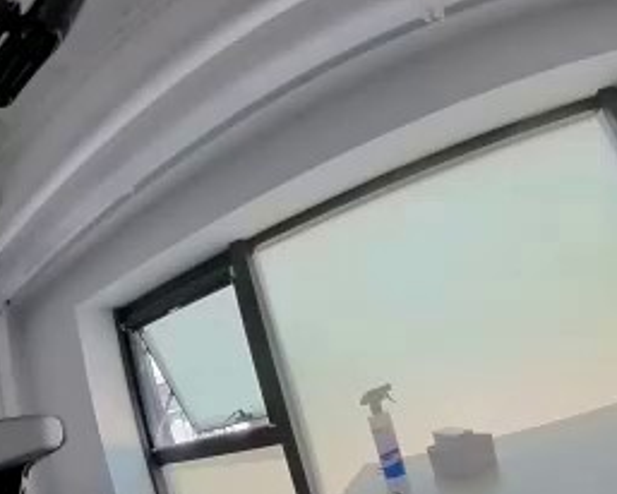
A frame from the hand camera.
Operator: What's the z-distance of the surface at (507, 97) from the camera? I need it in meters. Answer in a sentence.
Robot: The surface at (507, 97) is at a depth of 1.15 m.
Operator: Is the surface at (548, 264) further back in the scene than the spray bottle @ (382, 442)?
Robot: yes
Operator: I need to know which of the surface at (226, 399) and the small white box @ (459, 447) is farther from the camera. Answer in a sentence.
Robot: Looking at the surface at (226, 399) and the small white box @ (459, 447), the one further back is the surface at (226, 399).
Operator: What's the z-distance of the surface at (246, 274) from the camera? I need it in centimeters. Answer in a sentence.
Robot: The surface at (246, 274) sits 161 cm from the camera.
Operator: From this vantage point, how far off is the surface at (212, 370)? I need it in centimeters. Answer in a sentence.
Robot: The surface at (212, 370) has a depth from the camera of 175 cm.
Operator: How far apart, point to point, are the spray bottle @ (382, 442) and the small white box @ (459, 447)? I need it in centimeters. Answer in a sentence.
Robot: As the crow flies, the spray bottle @ (382, 442) to the small white box @ (459, 447) is 19 cm.
